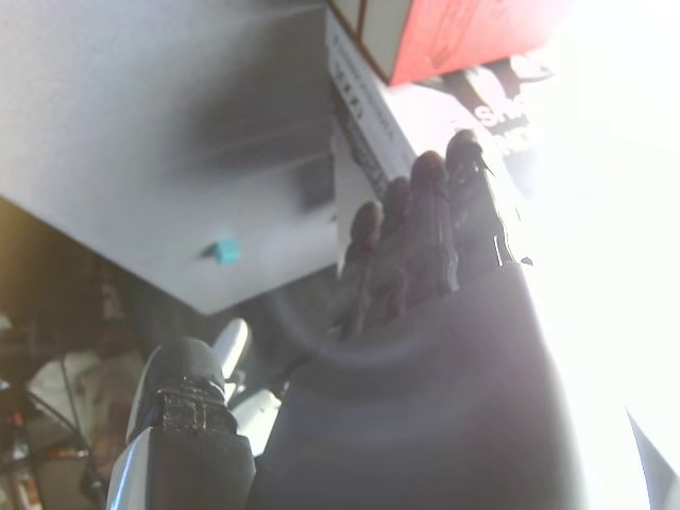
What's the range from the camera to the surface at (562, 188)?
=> 17.9 cm
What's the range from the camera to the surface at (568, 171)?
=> 18.3 cm
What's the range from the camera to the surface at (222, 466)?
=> 6.2 cm
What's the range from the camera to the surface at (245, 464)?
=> 6.5 cm
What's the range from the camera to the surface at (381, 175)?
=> 22.4 cm
